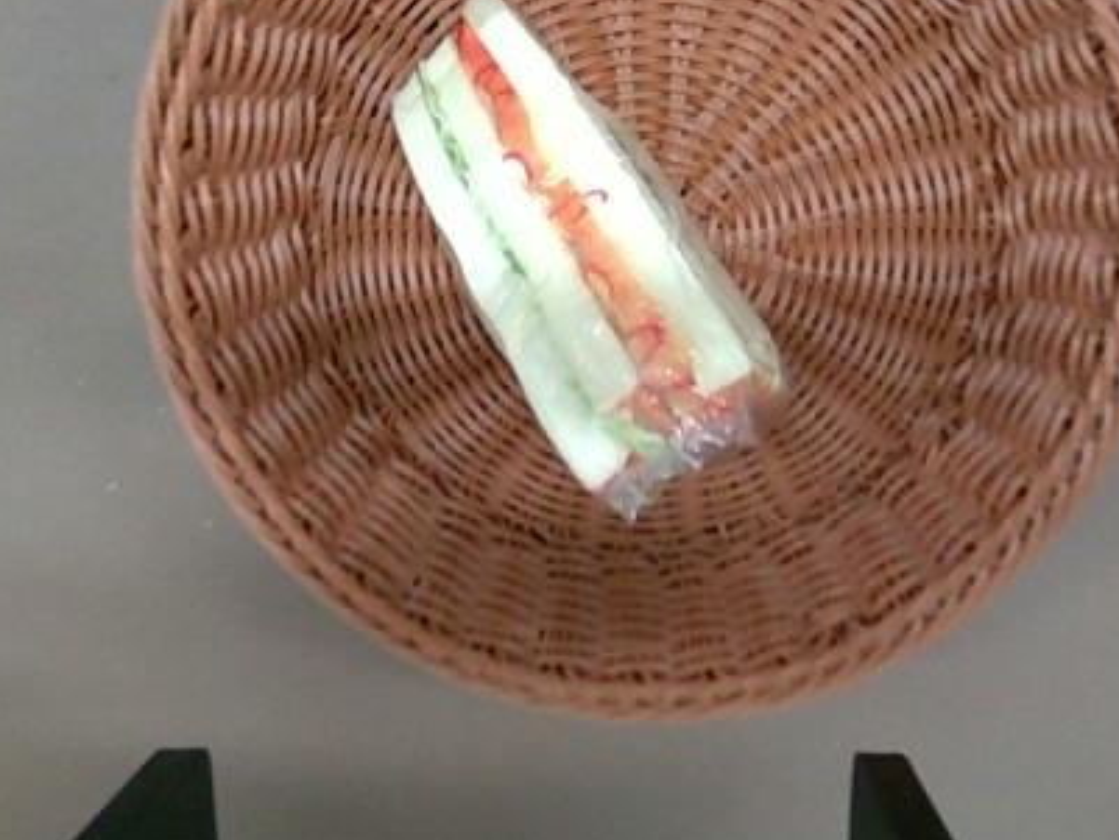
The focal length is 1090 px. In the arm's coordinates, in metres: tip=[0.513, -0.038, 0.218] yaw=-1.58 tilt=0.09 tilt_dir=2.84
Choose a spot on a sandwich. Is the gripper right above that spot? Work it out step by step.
Sandwich: pixel (573, 252)
Going straight down, the gripper lands at: (598, 416)
Error right in the image ≈ -0.001 m
Error up in the image ≈ 0.066 m
Image right, in the arm's axes = (cos(yaw), sin(yaw)) = (cos(-1.58), sin(-1.58)) = (-0.009, -1.000)
Image up, in the arm's axes = (-sin(yaw), cos(yaw)) = (1.000, -0.009)
Move = error right × image right + error up × image up = -0.001 × (-0.009, -1.000) + 0.066 × (1.000, -0.009) = (0.066, 0.000) m
Goal = tip + move = (0.513, -0.038) + (0.066, 0.000) = (0.579, -0.038) m
Distance to move = √(0.066² + 0.000²) = 0.066 m
Lined up (within 0.02 m)? 0.066 ≥ 0.02, so no
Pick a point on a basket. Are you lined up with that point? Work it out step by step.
Basket: pixel (894, 213)
Going straight down, the gripper lands at: (598, 416)
Error right in the image ≈ 0.094 m
Error up in the image ≈ 0.069 m
Image right, in the arm's axes = (cos(yaw), sin(yaw)) = (cos(-1.58), sin(-1.58)) = (-0.009, -1.000)
Image up, in the arm's axes = (-sin(yaw), cos(yaw)) = (1.000, -0.009)
Move = error right × image right + error up × image up = 0.094 × (-0.009, -1.000) + 0.069 × (1.000, -0.009) = (0.068, -0.095) m
Goal = tip + move = (0.513, -0.038) + (0.068, -0.095) = (0.581, -0.133) m
Distance to move = √(0.068² + (-0.095)²) = 0.117 m
Lined up (within 0.02 m)? 0.117 ≥ 0.02, so no
